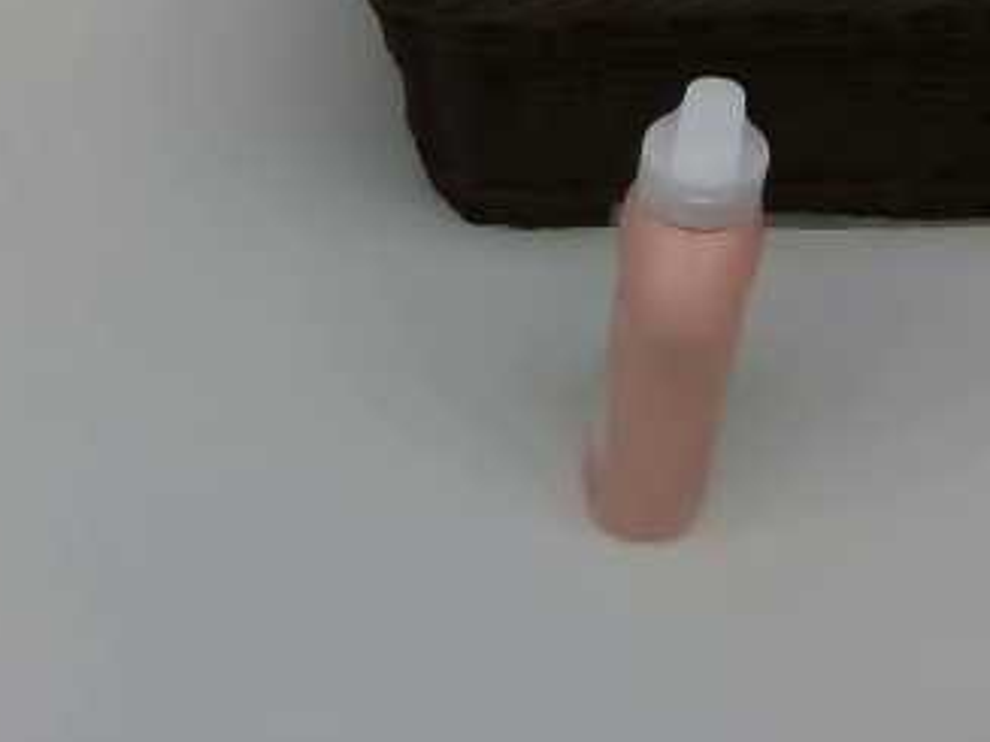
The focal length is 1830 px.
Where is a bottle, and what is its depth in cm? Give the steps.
Position in the image: (691, 213)
Opposite edges: (616, 301), (742, 318)
Apparent span = √((742 - 616)² + (318 - 301)²) = 127 px
Real span ≈ 2.8 cm
Distance = focal length × real span / apparent span = 1830 × 2.8 / 127 = 40.3 cm
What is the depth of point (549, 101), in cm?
49.5
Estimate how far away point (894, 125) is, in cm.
50.6
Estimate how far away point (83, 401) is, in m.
0.50
